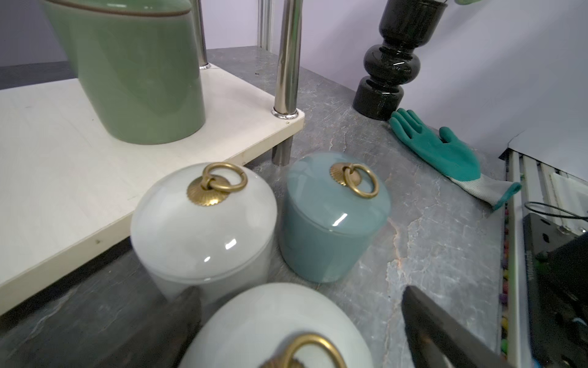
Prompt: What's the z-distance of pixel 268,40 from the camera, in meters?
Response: 0.661

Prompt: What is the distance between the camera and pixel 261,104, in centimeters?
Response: 24.0

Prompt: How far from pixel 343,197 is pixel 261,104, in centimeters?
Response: 16.1

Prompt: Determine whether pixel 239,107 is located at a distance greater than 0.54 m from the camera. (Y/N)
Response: N.

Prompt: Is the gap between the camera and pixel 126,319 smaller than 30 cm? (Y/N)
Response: Y.

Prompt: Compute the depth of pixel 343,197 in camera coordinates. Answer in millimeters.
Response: 128

